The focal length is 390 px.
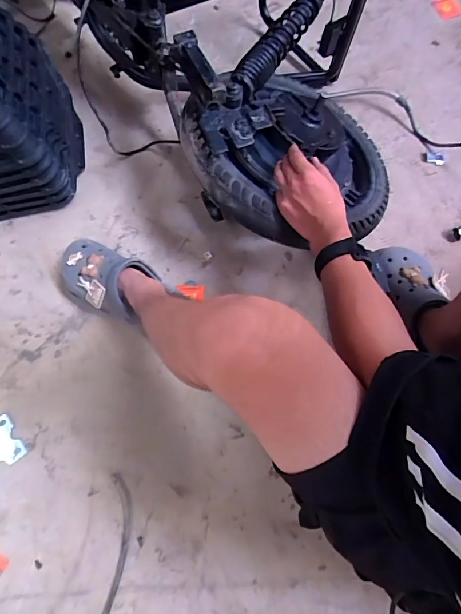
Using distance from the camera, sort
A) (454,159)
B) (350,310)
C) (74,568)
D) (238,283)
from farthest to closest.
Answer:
(454,159), (238,283), (74,568), (350,310)

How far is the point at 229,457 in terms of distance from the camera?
63.3cm

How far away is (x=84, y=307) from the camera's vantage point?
0.722 metres

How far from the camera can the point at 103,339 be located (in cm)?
70.4

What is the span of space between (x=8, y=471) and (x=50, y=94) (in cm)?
67.9

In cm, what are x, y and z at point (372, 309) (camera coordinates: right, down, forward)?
(14.5, 0.2, 40.4)

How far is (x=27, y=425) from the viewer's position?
65.7 centimetres

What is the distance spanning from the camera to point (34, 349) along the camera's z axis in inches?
27.68

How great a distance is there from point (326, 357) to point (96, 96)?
34.10 inches

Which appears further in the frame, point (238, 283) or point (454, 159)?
point (454, 159)

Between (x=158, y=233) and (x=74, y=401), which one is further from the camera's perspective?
(x=158, y=233)

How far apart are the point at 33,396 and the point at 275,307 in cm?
53.7

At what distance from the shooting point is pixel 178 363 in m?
0.376

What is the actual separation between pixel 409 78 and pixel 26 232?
3.006ft

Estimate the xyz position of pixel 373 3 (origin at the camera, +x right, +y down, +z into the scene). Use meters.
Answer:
(0.364, -0.772, 1.000)

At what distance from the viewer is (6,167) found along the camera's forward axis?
0.670 m

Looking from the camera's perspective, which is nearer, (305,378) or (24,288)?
(305,378)

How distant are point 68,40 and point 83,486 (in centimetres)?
103.3

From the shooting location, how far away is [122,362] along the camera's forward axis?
0.687 metres

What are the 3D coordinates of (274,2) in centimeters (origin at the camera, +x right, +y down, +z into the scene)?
(11.4, -78.6, 101.7)

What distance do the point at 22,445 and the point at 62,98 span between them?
67.2 centimetres

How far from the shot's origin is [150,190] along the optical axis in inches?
32.40

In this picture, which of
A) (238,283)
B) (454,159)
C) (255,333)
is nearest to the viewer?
(255,333)
